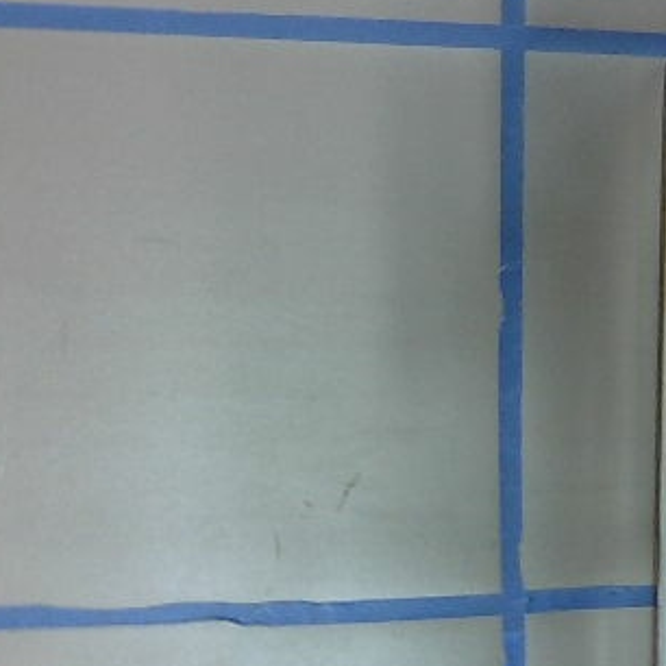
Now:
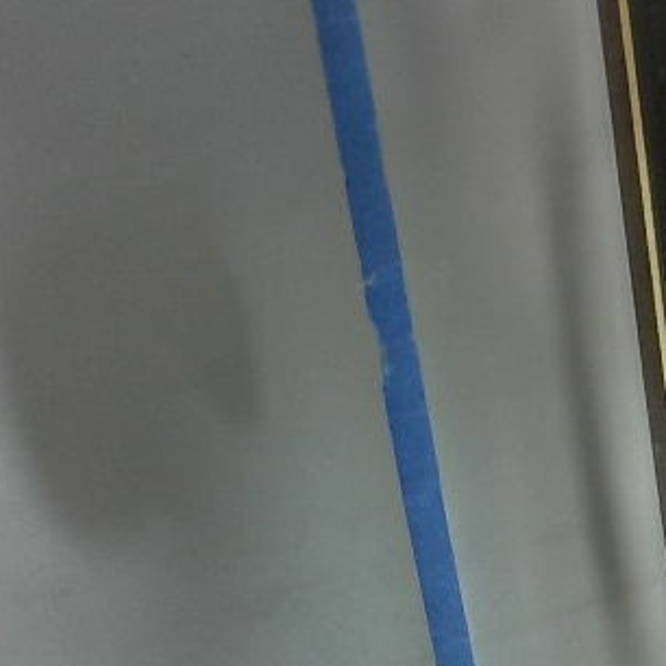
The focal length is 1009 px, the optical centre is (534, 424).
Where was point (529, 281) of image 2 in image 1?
[595, 285]
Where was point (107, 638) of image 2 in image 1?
[327, 429]
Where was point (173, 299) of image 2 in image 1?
[399, 257]
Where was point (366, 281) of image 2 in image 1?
[501, 268]
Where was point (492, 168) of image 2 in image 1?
[585, 218]
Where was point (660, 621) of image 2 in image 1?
[644, 512]
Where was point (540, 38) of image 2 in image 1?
[625, 151]
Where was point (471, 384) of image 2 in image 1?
[550, 337]
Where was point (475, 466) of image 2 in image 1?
[544, 385]
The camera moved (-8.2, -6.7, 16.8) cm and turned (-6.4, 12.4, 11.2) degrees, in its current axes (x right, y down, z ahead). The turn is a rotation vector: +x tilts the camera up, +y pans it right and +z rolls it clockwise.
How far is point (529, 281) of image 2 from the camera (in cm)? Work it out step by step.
Match in image 1: (595, 285)
Lens distortion: small
Corrected for the turn = (595, 285) rotated by (6.4, -12.4, -11.2) degrees = (335, 178)
Parallax in x = 335 - 529 = -194 px
Pixels from centre = 335 - 534 = -199 px
Depth = (focal length * move right - pixels from centre * move ahead) / parallax = (1009 * (-8.2) - (-199) * 16.8) / (-194) = (-8273.8 - (-3343.2)) / (-194) = -4930.6 / (-194) = 25.4 cm
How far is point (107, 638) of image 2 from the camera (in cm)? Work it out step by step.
Match in image 1: (327, 429)
Lens distortion: small
Corrected for the turn = (327, 429) rotated by (6.4, -12.4, -11.2) degrees = (79, 378)
Parallax in y = 378 - 638 = -260 px
Pixels from centre = 378 - 424 = -46 px
Depth = (focal length * move down - pixels from centre * move ahead) / parallax = (1009 * (-6.7) - (-46) * 16.8) / (-260) = (-6760.3 - (-772.8)) / (-260) = -5987.5 / (-260) = 23.0 cm
